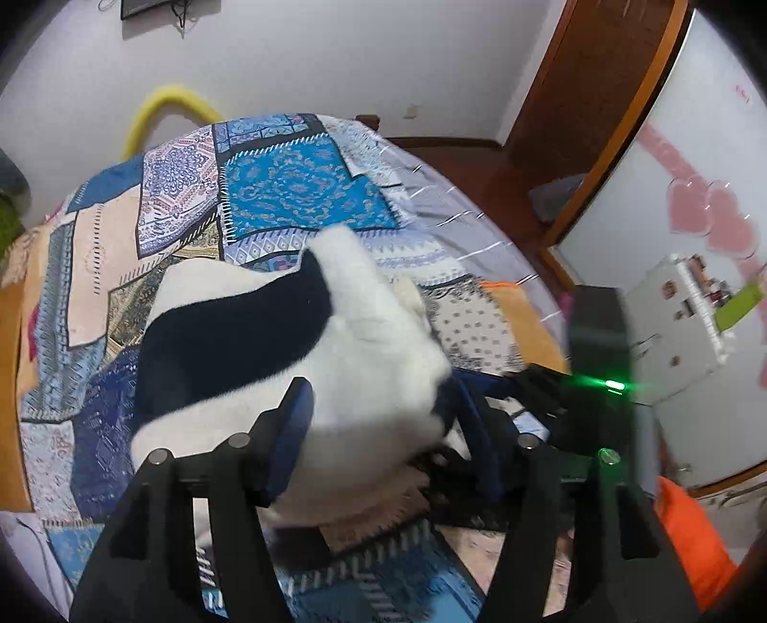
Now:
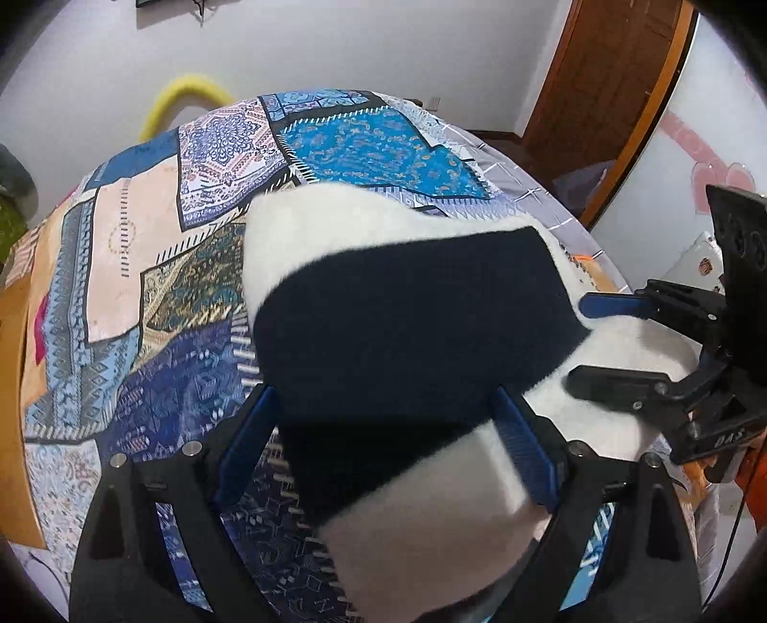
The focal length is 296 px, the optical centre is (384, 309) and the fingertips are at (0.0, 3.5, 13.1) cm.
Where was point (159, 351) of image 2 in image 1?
[112, 361]
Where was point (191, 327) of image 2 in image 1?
[130, 345]
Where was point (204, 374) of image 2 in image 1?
[132, 381]
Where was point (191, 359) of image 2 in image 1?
[126, 370]
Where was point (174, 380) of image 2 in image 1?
[116, 382]
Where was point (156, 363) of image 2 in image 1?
[108, 370]
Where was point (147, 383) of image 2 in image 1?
[102, 382]
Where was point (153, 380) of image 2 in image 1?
[105, 381]
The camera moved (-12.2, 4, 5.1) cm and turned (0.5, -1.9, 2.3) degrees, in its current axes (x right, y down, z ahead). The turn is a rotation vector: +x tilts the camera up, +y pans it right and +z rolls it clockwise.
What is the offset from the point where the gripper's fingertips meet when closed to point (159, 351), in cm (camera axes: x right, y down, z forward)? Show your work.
Same point in image 1: (112, 361)
Lens distortion: too large to triangulate
Depth ≈ 18.0 cm
Right of the camera ≈ -17.7 cm
Down from the camera ≈ 3.3 cm
From the fingertips = (right, down, depth) - fingertips = (-17.7, 3.3, 18.0) - (0.0, 3.5, 13.1) = (-17.7, -0.2, 4.9) cm
Between the fingers? no
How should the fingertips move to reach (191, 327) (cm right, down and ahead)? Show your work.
Same point in image 1: (130, 345)
Lens distortion: too large to triangulate
Depth ≈ 19.3 cm
Right of the camera ≈ -15.0 cm
Down from the camera ≈ 1.4 cm
From the fingertips = (right, down, depth) - fingertips = (-15.0, 1.4, 19.3) - (0.0, 3.5, 13.1) = (-15.0, -2.1, 6.2) cm
Between the fingers? no
